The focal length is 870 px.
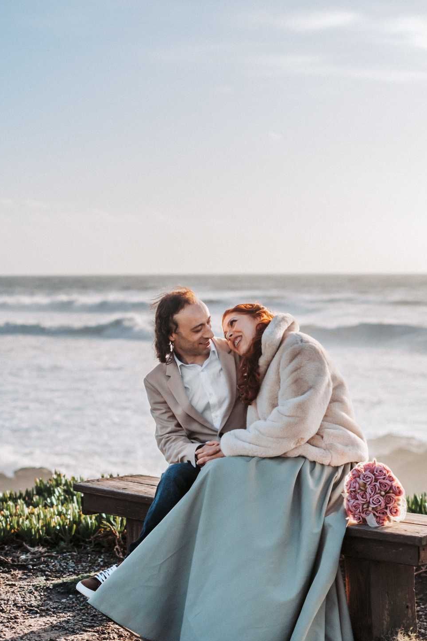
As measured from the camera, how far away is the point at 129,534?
197 inches

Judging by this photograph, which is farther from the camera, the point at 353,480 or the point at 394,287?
the point at 394,287

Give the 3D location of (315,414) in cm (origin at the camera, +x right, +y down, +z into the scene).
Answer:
(45, 41, 384)

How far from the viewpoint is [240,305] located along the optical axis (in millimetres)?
4248

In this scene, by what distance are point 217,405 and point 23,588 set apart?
1.66 metres

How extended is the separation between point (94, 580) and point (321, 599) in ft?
4.88

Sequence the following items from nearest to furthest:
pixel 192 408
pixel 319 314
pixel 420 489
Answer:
pixel 192 408
pixel 420 489
pixel 319 314

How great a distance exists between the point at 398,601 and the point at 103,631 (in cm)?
147

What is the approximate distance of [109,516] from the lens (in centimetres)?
593

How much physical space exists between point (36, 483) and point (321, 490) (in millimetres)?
4052

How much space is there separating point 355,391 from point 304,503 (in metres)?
12.8

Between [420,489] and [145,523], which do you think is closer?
[145,523]

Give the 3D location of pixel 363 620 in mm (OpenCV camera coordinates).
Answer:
(680, 1358, 3877)

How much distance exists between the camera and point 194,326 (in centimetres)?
443

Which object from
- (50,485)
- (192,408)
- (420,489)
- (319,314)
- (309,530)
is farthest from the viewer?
(319,314)

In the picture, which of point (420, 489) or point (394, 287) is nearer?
point (420, 489)

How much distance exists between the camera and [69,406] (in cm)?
1475

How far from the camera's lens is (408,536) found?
3594mm

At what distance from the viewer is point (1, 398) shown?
15512mm

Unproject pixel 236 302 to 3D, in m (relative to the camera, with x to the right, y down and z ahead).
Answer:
(0.97, -0.78, 37.31)

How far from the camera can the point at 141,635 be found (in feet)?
12.6

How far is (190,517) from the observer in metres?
3.95

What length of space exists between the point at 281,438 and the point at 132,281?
57.7m
